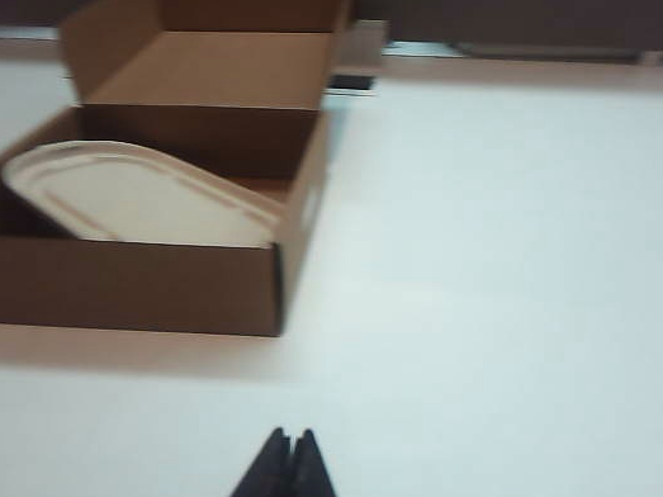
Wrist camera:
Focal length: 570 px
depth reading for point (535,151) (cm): 50.3
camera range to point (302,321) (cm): 33.2
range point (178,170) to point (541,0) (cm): 47.6
